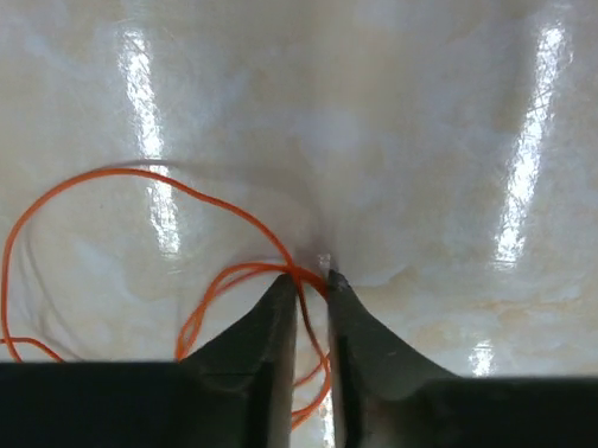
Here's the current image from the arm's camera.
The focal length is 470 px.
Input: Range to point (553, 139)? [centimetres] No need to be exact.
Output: 12 cm
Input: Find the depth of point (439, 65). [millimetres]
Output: 117 mm
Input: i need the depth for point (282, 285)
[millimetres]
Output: 130 mm
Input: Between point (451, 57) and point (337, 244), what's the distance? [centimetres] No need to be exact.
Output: 6 cm
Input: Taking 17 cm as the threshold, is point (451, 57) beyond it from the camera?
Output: no
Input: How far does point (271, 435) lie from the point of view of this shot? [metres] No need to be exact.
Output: 0.07 m
